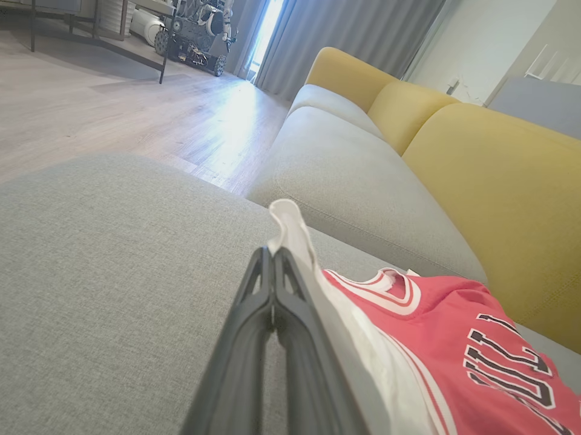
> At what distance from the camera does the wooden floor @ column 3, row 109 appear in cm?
97
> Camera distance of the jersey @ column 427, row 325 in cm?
27
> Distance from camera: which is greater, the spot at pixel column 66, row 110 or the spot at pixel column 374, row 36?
spot at pixel column 374, row 36
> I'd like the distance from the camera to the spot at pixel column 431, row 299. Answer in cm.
30
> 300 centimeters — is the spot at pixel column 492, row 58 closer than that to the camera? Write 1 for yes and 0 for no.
1
